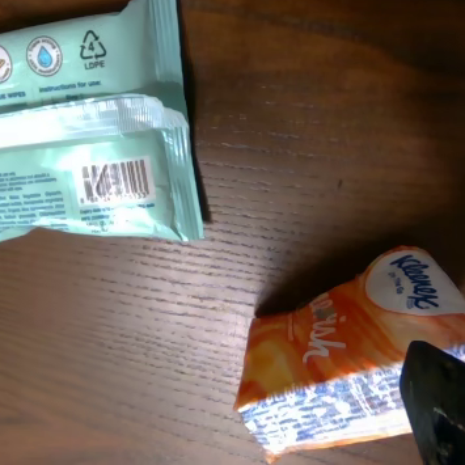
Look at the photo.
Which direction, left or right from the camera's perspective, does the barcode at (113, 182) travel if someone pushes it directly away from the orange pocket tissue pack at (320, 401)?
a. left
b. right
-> a.
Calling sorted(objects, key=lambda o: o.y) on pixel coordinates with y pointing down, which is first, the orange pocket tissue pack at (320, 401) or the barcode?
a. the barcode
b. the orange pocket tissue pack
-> a.
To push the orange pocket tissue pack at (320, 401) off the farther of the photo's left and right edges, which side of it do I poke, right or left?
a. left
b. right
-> b.
